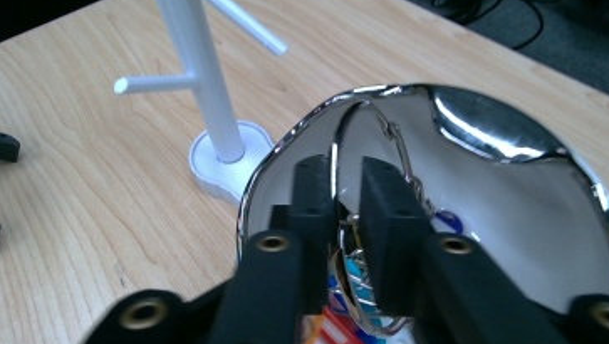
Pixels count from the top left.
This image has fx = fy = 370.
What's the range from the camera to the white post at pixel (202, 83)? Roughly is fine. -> About 20 cm.
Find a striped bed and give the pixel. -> Not in this picture.
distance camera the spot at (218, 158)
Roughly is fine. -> About 25 cm.
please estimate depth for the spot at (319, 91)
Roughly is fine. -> About 31 cm.
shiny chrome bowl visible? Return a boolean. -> True
